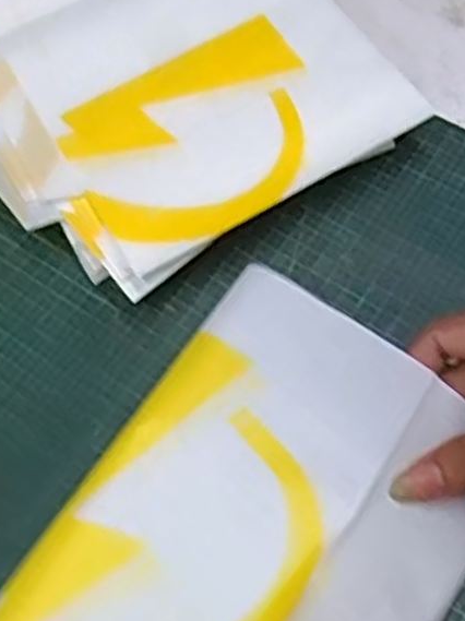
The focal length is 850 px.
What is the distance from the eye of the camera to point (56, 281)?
45.2 centimetres

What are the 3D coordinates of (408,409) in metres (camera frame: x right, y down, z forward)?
(0.074, 0.041, 0.358)

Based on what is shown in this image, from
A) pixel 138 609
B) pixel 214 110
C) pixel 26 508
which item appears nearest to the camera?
pixel 138 609

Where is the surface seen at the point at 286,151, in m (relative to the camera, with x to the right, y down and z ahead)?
(0.028, -0.082, 0.432)

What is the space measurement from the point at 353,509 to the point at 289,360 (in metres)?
0.065

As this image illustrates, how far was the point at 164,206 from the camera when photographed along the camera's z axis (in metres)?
0.428

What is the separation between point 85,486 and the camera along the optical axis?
1.151ft

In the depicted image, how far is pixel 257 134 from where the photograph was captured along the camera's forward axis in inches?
17.35

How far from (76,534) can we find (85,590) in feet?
0.069

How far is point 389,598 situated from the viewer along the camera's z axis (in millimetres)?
338

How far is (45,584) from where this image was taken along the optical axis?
34.0cm

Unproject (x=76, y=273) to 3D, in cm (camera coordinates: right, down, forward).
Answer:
(-8.1, -2.0, 45.2)

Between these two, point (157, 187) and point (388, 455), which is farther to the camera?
point (157, 187)

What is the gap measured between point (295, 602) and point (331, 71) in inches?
10.68

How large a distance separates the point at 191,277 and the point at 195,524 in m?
0.142

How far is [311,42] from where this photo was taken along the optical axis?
1.512 ft

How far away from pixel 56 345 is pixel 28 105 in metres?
0.134

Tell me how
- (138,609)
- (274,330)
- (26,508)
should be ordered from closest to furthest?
(138,609) < (274,330) < (26,508)

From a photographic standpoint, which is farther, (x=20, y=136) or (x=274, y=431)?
(x=20, y=136)

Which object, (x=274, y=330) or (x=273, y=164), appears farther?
(x=273, y=164)

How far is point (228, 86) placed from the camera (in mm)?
455

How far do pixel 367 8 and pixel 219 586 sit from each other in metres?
0.350

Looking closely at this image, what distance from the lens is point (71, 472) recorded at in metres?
0.414
